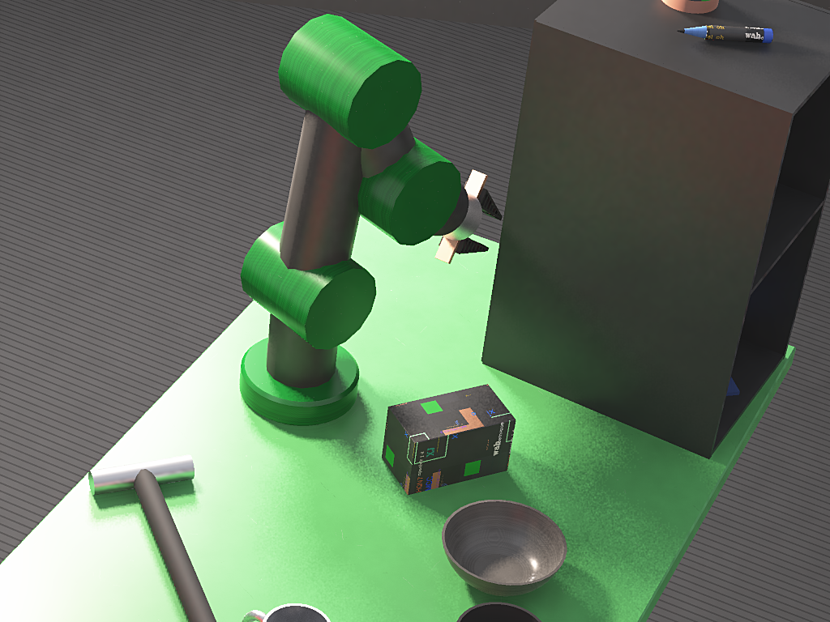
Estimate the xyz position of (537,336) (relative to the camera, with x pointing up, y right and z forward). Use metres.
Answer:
(-0.029, 0.142, 2.562)

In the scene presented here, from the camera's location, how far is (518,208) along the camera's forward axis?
2486 millimetres

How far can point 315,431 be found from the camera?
8.172 ft

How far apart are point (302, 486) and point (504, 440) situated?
22.7 centimetres

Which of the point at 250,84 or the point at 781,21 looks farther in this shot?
the point at 250,84

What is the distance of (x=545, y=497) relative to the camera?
244.1cm

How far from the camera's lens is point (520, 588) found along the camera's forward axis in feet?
7.423

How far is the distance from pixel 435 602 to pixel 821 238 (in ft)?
8.037

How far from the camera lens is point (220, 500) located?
7.811 ft

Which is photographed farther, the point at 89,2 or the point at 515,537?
the point at 89,2

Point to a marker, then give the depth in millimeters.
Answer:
(731,33), 2354 millimeters

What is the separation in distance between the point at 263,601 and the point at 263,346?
0.384 metres

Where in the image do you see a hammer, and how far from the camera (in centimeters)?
(160,521), 230.7 centimeters

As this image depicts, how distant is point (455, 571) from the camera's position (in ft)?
7.502

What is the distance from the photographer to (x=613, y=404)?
8.384 feet

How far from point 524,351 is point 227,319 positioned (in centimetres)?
160.8

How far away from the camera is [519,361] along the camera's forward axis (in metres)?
2.594

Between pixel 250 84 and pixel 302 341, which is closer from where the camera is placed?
pixel 302 341

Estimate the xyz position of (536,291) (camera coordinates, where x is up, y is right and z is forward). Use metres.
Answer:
(0.022, 0.138, 2.531)
